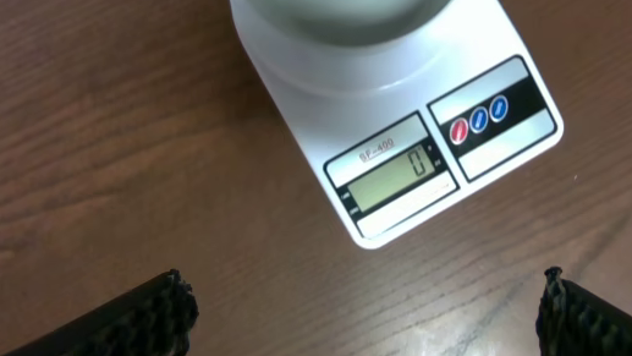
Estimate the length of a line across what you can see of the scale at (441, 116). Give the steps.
Physical span ~ 15.2 cm
Opposite edges: (285, 120), (498, 0)
Span in pixels = sqrt((498 - 285)**2 + (120 - 0)**2) = 244 px
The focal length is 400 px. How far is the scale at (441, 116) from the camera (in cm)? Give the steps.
Depth = focal length * physical span / span in pixels = 400 * 15.2 / 244 = 24.9 cm
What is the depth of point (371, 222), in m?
0.243
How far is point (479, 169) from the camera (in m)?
0.247
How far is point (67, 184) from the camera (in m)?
0.258
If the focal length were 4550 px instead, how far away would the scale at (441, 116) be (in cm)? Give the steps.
Depth = focal length * physical span / span in pixels = 4550 * 15.2 / 244 = 283.4 cm
